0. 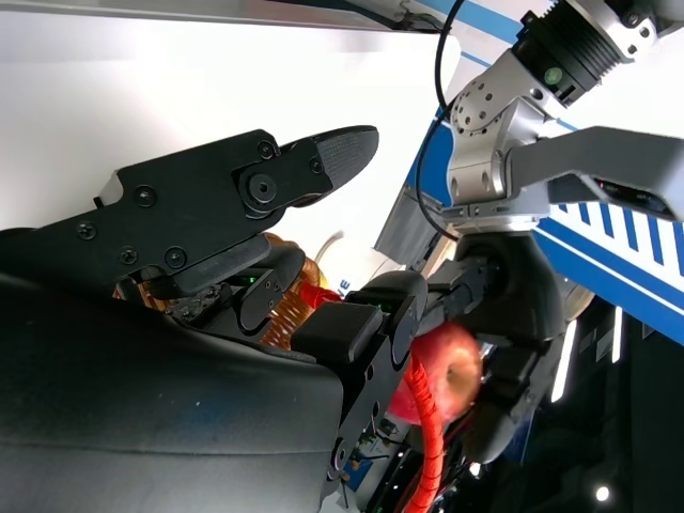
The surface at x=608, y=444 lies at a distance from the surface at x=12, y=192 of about 402.7 centimeters.
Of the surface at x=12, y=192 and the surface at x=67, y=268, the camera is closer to the surface at x=67, y=268.
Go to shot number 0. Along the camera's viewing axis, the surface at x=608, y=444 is 322.7 centimeters out.
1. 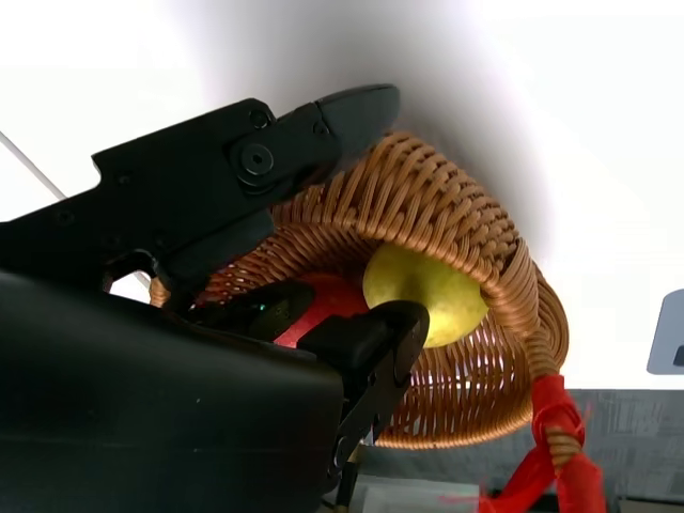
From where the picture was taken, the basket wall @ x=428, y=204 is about 13.9 centimeters away.
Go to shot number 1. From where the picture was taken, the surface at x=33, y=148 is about 24.5 centimeters away.
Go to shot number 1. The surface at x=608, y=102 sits 17.0 centimeters from the camera.
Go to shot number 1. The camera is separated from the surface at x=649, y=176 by 19.2 centimeters.
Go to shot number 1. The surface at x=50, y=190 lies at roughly 27.0 centimeters from the camera.
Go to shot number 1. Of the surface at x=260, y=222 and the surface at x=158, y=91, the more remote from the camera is the surface at x=158, y=91.
